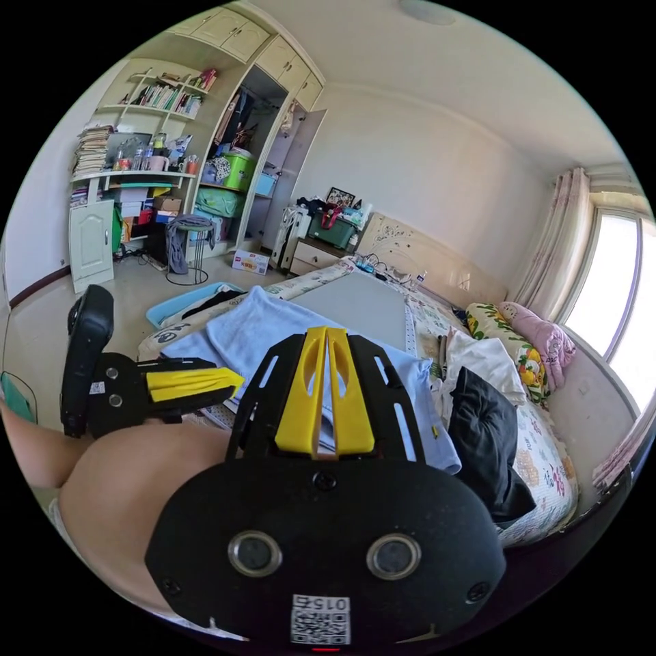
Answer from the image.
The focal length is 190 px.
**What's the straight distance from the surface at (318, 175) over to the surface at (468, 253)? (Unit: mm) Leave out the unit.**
2525

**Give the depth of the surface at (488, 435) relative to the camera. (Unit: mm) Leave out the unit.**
378

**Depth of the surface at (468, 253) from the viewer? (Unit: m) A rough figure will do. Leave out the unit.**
2.23

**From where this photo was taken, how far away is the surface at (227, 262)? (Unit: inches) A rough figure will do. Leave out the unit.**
92

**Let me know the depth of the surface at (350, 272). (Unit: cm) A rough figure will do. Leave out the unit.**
179

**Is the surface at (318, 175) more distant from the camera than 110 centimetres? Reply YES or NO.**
YES

